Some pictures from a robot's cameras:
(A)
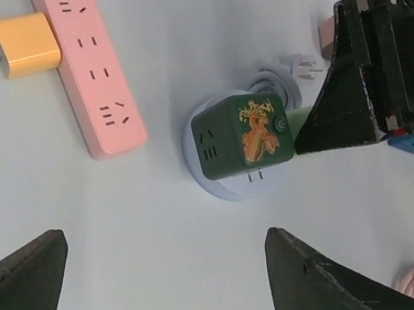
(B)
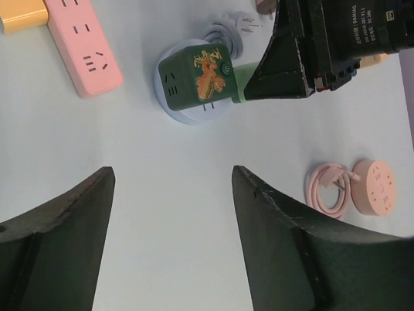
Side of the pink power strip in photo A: left.
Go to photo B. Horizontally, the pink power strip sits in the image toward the left.
